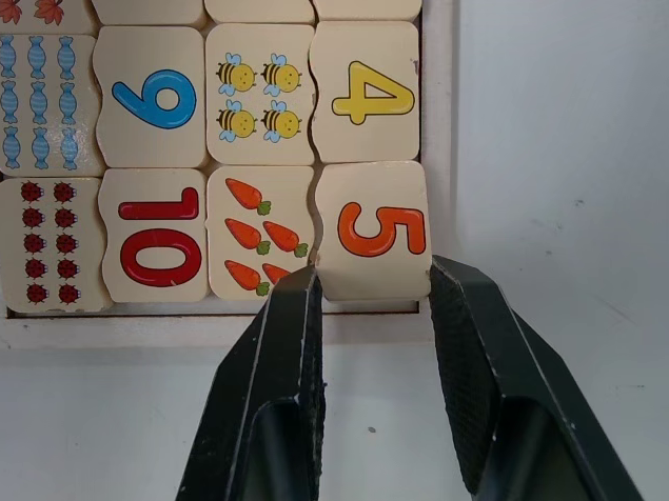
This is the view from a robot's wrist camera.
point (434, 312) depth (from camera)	96 mm
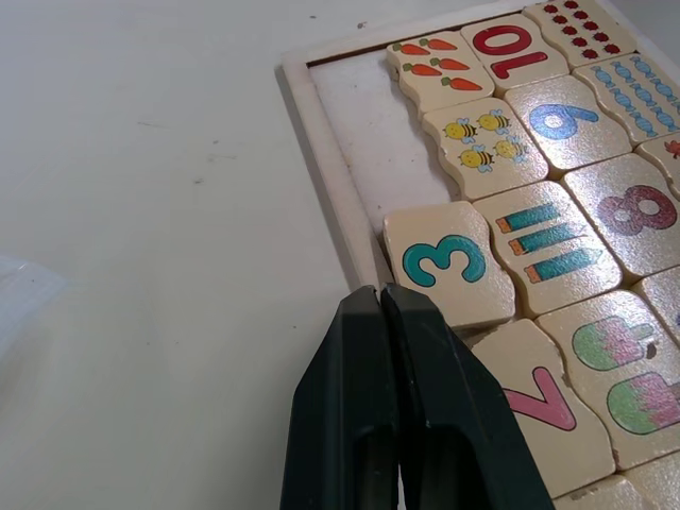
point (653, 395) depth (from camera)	93 mm
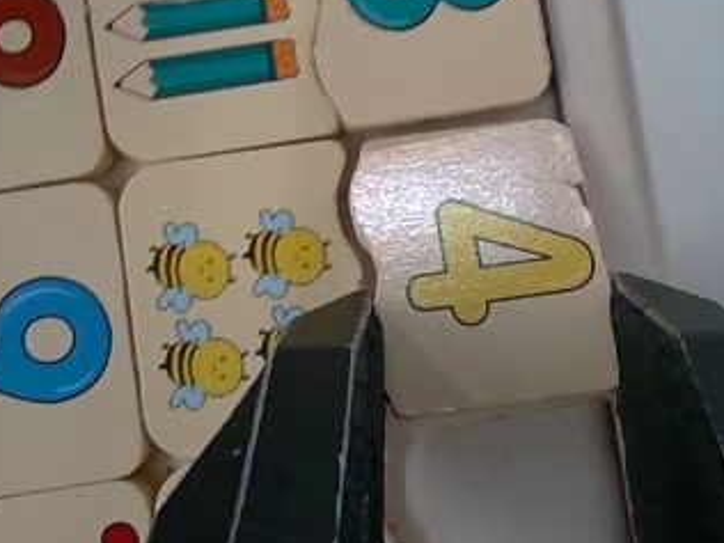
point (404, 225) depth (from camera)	100 mm
